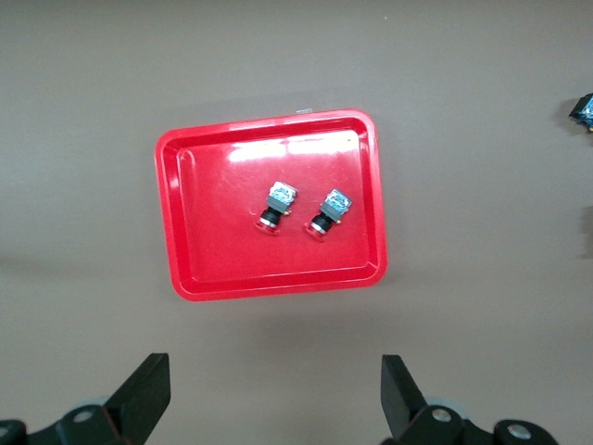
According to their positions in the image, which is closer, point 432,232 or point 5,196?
point 432,232

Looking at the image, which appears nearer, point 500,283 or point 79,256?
point 500,283

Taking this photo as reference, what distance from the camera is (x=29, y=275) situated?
0.618 meters

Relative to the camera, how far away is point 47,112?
586mm

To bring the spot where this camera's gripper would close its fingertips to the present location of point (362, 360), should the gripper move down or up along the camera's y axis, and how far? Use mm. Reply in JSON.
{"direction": "down", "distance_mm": 160}

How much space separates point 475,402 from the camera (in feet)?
1.937

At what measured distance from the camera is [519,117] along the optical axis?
1.757ft

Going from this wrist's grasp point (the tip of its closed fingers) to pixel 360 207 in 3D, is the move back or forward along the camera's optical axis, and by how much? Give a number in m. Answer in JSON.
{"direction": "forward", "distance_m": 0.405}

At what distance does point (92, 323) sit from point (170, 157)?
0.323 m

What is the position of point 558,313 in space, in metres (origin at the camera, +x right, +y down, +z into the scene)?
(0.412, 0.139, 0.567)

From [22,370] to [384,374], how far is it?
75.1cm

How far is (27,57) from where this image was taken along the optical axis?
1.899 feet

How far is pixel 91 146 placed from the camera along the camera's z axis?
0.587 meters

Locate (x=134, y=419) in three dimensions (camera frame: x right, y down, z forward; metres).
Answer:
(-0.055, 0.065, 0.119)

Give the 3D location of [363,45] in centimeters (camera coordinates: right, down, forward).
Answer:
(9.8, -27.4, 54.2)

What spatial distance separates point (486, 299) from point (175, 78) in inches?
23.98

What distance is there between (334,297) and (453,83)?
0.377 m

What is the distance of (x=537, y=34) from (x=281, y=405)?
707 mm

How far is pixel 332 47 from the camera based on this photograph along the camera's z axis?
1.791 feet

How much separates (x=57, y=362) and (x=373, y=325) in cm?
55.8

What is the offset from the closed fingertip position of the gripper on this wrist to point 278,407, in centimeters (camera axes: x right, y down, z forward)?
(-2.6, 24.8, 44.9)

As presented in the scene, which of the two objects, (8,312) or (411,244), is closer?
(411,244)

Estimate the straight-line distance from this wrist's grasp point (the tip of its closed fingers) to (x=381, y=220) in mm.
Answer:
409

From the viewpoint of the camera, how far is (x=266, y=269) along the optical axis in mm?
590

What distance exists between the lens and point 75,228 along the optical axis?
1.979 ft
